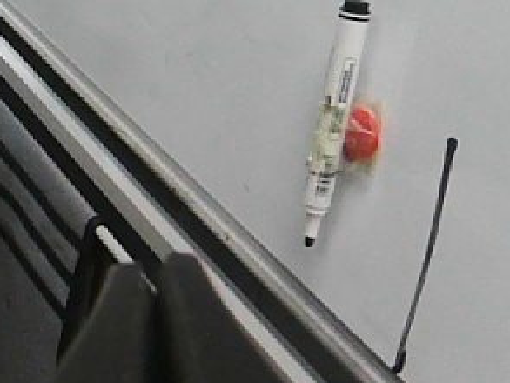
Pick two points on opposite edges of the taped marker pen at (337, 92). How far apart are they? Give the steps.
Real span ~ 14.1 cm
Endpoints: (308, 246), (356, 0)
Apparent span = sqrt((356 - 308)**2 + (246 - 0)**2) = 251 px
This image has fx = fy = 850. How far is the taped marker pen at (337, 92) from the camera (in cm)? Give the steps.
Depth = focal length * real span / apparent span = 850 * 14.1 / 251 = 47.7 cm
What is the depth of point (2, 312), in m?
0.877
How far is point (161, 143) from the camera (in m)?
0.612
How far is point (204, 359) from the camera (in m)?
0.085
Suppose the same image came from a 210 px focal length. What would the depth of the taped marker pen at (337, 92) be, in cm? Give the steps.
Depth = focal length * real span / apparent span = 210 * 14.1 / 251 = 11.8 cm
